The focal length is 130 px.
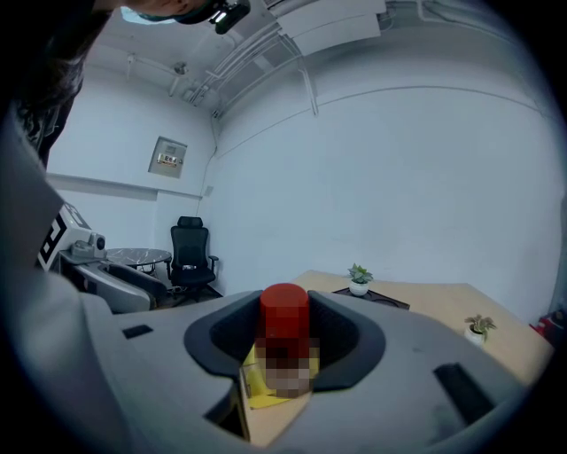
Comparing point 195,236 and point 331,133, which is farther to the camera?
point 195,236

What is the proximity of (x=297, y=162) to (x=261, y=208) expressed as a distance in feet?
1.732

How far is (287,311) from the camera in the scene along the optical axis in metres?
0.080

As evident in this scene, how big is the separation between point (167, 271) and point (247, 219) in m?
1.163

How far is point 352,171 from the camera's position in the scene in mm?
804

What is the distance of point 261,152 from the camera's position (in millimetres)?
1317

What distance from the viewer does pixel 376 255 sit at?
2.286 feet

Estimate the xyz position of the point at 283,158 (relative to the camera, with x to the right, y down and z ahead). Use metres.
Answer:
(0.004, -0.606, 1.140)

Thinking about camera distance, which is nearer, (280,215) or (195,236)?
(280,215)

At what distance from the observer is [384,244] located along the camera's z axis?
673 millimetres

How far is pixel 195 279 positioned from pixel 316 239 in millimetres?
1379

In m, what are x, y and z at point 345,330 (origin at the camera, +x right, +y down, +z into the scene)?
(0.033, 0.056, 0.056)

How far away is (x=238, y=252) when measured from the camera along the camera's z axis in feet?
4.676

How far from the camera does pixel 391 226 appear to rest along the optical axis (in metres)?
0.657

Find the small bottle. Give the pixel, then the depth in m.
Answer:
(283, 341), 0.073 m

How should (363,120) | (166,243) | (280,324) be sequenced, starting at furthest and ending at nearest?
(166,243) > (363,120) > (280,324)

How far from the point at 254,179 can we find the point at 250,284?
109.5 cm

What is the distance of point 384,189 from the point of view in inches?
26.87
